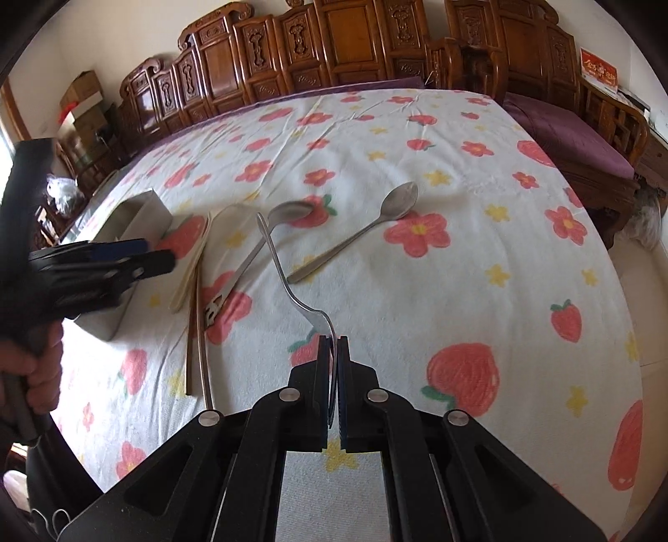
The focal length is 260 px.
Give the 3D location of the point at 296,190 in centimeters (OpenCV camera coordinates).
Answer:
(-4.0, -10.2, 27.3)

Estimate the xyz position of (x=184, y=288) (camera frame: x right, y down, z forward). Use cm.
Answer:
(-14.5, 0.7, 22.2)

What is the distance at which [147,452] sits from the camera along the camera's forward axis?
0.442ft

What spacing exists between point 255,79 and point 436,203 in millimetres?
1307

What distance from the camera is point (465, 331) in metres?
0.151

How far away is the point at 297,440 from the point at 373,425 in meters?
0.023

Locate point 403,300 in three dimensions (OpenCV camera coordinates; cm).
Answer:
(4.9, 1.3, 17.4)

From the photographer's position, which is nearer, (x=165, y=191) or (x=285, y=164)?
(x=285, y=164)

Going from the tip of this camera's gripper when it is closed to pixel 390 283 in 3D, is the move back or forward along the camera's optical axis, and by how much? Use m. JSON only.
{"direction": "forward", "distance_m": 0.054}

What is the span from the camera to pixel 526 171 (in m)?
0.229

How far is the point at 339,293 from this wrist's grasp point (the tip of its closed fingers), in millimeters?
65

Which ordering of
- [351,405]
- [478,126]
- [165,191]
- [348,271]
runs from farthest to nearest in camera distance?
1. [165,191]
2. [478,126]
3. [348,271]
4. [351,405]

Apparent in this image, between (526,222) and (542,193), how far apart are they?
0.069 meters

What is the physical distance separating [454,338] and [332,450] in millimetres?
103

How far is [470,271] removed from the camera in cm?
17.5

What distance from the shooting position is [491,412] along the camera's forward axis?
11.9cm

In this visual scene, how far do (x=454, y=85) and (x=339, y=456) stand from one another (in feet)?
2.502

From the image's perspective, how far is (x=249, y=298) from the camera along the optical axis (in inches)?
7.94

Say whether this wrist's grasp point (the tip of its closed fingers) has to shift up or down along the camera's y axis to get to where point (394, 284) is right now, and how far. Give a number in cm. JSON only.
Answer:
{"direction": "up", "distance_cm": 3.4}

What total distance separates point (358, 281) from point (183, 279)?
0.578 ft

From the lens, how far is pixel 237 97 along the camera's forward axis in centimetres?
104.7

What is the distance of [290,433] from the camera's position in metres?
0.066

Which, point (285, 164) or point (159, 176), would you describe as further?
point (159, 176)

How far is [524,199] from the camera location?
0.670ft

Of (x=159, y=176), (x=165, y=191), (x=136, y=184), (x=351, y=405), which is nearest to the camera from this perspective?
(x=351, y=405)

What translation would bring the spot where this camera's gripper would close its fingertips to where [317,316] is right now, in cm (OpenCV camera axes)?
(-1.2, -1.2, 5.1)

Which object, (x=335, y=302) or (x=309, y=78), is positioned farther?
(x=309, y=78)
